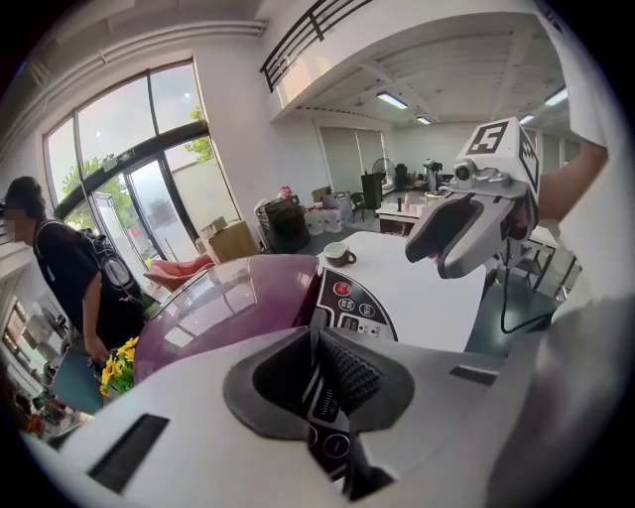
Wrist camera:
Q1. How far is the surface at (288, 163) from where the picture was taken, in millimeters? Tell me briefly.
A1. The depth of the surface at (288, 163) is 2950 mm.

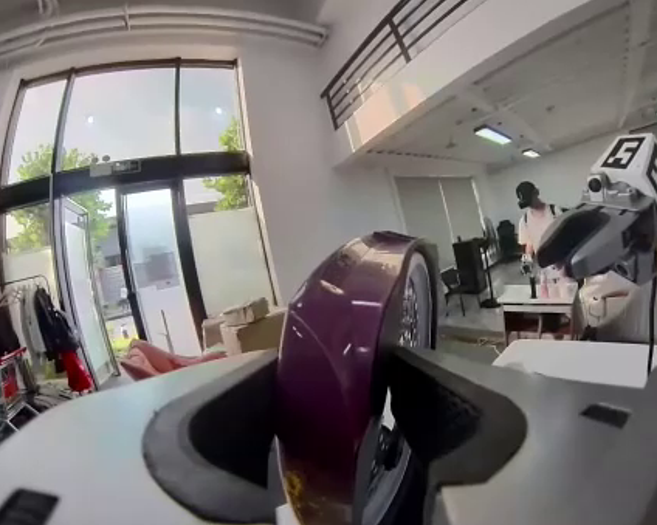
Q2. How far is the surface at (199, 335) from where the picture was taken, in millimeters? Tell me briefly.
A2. The depth of the surface at (199, 335) is 2678 mm.

